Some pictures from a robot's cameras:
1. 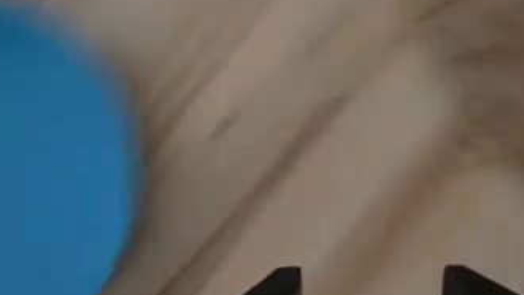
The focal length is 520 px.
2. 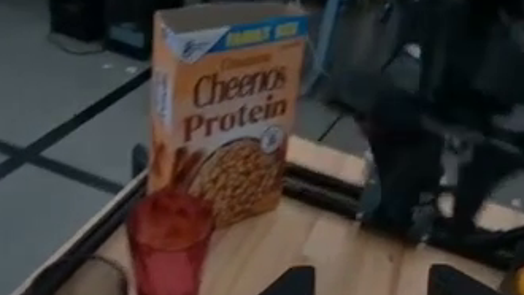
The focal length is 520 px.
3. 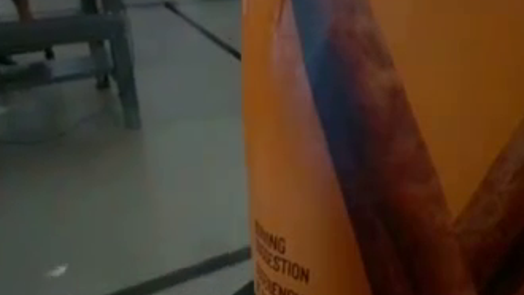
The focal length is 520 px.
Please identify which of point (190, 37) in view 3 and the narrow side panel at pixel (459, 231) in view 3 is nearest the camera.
The narrow side panel at pixel (459, 231) in view 3, I think.
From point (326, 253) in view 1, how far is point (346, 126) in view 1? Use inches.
Around 2.8 inches.
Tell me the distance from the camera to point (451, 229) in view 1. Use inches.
10.2 inches or so.
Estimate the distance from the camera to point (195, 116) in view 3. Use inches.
Roughly 116.6 inches from the viewpoint.
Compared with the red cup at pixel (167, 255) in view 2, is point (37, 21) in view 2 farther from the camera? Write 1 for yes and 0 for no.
1
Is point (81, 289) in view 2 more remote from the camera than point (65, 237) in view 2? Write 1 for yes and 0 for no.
0
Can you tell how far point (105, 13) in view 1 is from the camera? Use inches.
Around 12.7 inches.
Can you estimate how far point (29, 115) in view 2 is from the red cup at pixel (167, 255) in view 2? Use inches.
89.5 inches
